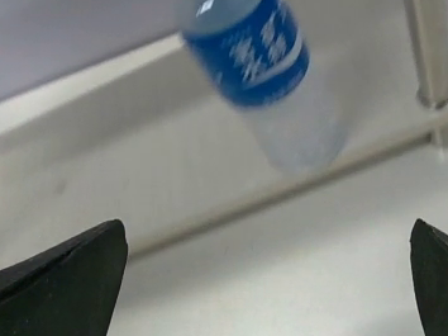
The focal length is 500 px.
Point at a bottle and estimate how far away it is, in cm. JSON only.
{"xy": [241, 31], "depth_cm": 26.1}
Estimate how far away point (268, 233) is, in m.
0.451
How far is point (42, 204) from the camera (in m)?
0.479
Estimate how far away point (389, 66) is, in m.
0.410
